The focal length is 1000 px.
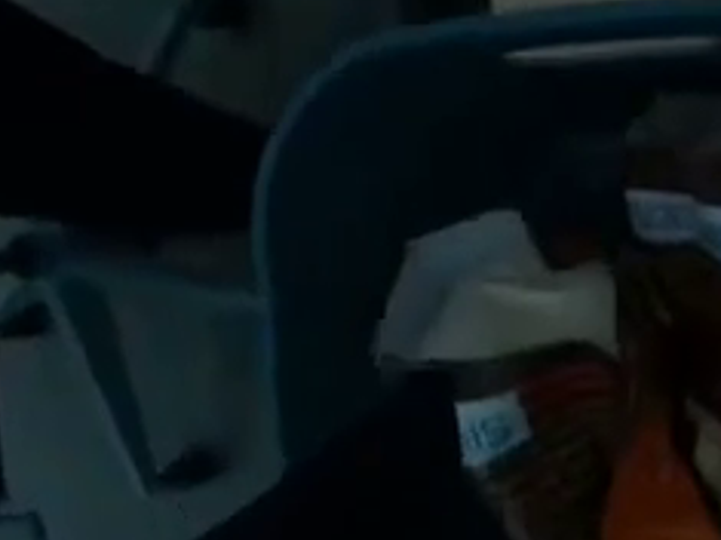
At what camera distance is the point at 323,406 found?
157 millimetres

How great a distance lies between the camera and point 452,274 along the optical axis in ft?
0.461

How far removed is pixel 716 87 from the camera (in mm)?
125

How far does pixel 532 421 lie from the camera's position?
12.7 centimetres

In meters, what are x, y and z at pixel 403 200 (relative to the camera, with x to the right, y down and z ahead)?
(0.007, -0.011, 0.158)

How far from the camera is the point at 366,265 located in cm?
15.8

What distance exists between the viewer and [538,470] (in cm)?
13.0

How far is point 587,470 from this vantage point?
0.135m

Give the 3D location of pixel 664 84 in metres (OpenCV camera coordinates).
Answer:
(0.041, -0.025, 0.129)

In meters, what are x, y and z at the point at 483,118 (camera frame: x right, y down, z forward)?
(0.019, -0.023, 0.150)

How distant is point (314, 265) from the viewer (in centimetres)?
15.4

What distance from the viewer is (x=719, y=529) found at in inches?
5.40
